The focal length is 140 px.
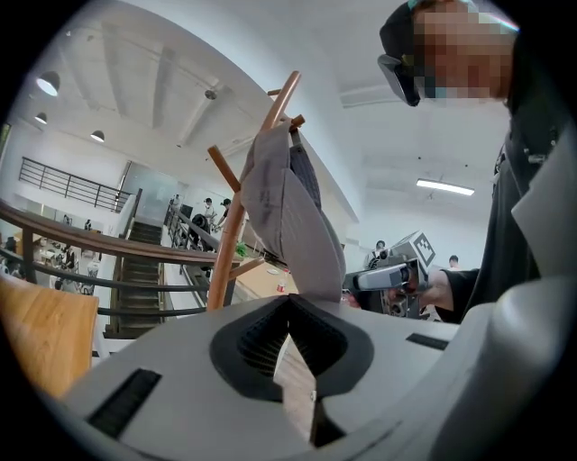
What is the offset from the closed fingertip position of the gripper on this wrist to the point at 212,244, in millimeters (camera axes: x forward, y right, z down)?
(1088, -749, 101)

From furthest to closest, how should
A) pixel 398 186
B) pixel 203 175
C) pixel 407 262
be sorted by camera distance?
pixel 203 175
pixel 398 186
pixel 407 262

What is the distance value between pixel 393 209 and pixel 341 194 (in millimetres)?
2379

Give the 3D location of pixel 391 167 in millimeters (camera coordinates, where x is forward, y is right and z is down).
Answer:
(2635, 2426, -1443)

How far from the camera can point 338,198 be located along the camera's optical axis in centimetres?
237.2

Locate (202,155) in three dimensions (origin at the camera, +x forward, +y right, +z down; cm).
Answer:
(481.6, -371.8, -312.9)

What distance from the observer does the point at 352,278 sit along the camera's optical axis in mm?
144

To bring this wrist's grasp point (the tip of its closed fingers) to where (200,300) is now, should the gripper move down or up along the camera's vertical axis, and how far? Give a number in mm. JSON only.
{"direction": "down", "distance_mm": 743}

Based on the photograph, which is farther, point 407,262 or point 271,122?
point 271,122

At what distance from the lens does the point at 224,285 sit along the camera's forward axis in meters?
0.225

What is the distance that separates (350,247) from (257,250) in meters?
3.834

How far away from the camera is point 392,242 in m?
3.201

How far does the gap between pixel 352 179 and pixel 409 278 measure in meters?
2.735

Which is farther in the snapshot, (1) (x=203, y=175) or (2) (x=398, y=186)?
(1) (x=203, y=175)

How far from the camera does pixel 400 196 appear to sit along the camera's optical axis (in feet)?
10.558

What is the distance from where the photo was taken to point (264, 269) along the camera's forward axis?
62.68 inches

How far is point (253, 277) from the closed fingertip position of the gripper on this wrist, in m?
1.283

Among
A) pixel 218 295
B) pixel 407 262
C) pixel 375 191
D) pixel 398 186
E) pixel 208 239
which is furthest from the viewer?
pixel 375 191

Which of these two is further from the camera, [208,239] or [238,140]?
[238,140]

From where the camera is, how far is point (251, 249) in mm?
5995

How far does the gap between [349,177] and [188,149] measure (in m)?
6.033

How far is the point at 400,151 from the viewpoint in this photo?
2.098 meters

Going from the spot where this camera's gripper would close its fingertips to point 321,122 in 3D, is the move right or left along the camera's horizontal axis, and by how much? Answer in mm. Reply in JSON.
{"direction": "right", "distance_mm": 369}

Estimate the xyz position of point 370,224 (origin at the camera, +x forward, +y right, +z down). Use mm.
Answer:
(3600, 2324, -108)

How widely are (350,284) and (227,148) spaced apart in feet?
17.476

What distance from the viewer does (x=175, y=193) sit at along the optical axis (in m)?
5.074

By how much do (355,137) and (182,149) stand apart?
19.836ft
